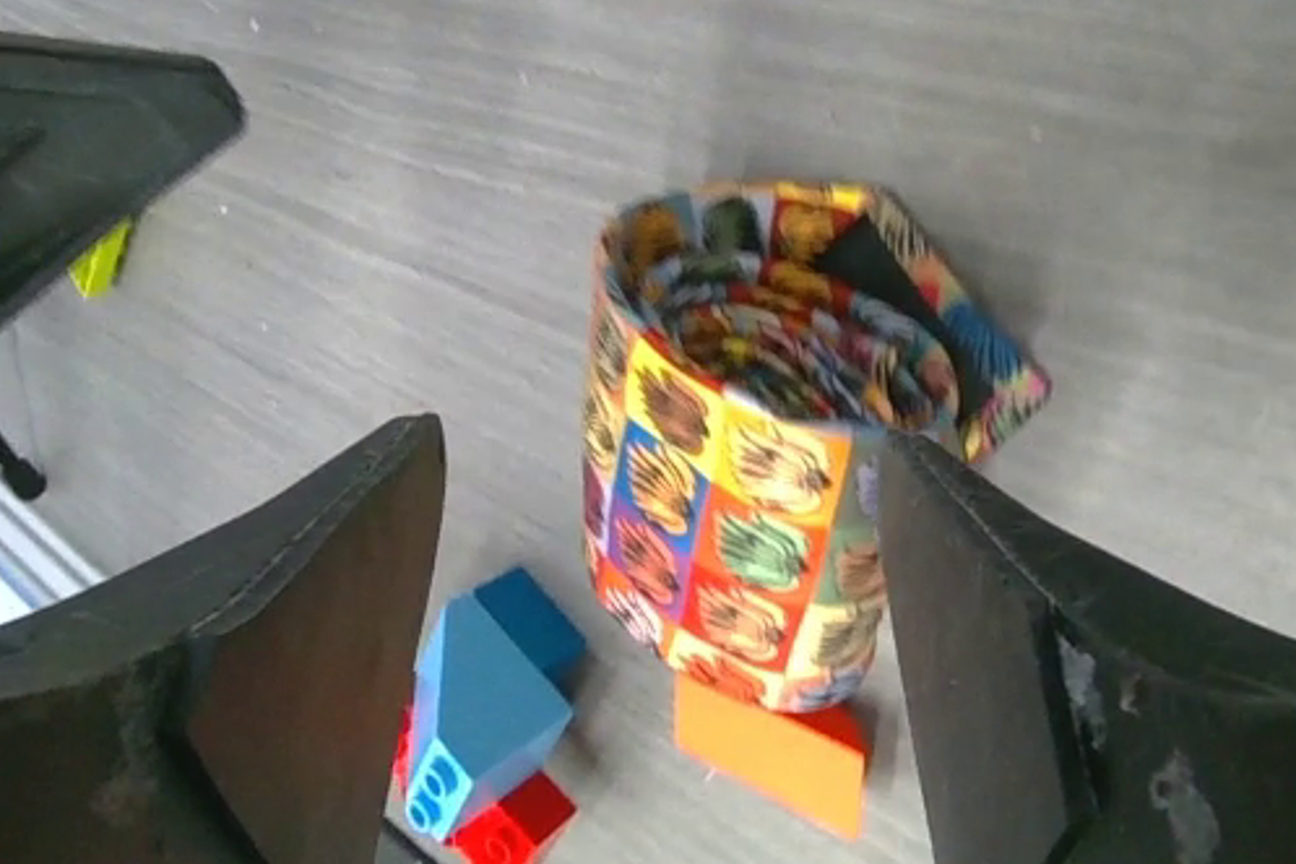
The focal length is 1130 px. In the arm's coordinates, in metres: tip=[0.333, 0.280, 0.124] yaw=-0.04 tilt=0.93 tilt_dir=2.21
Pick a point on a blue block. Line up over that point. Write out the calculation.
Blue block: pixel (511, 597)
Where the gripper would land: (984, 326)
Offset right in the picture ≈ -0.142 m
Offset up in the picture ≈ -0.103 m
Picture right, in the arm's axes = (cos(yaw), sin(yaw)) = (cos(-0.04), sin(-0.04)) = (0.999, -0.040)
Picture up, in the arm's axes = (-sin(yaw), cos(yaw)) = (0.040, 0.999)
Move = offset right × picture right + offset up × picture up = -0.142 × (0.999, -0.040) + (-0.103) × (0.040, 0.999) = (-0.146, -0.097) m
Goal = tip + move = (0.333, 0.280) + (-0.146, -0.097) = (0.187, 0.183) m
Distance to move = √((-0.146)² + (-0.097)²) = 0.175 m
Already lined up (within 0.02 m)? 0.175 ≥ 0.02, so no
